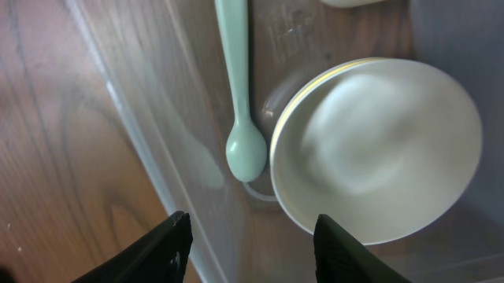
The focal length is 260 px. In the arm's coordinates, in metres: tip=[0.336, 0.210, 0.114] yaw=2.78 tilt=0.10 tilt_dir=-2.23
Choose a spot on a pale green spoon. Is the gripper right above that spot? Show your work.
Pale green spoon: at (246, 145)
Where the gripper would land: (246, 137)
Gap right in the image: about -0.001 m
Gap up in the image: about -0.007 m
Image right, in the arm's axes = (cos(yaw), sin(yaw)) = (cos(2.78), sin(2.78)) = (-0.935, 0.354)
Image up, in the arm's axes = (-sin(yaw), cos(yaw)) = (-0.354, -0.935)
Move = gap right * image right + gap up * image up = -0.001 * (-0.935, 0.354) + (-0.007) * (-0.354, -0.935) = (0.003, 0.006) m
Target = tip + move = (0.336, 0.210) + (0.003, 0.006) = (0.339, 0.216) m
Length of the move = sqrt(0.003^2 + 0.006^2) = 0.007 m
Lined up (within 0.02 m)? 0.007 < 0.02, so yes
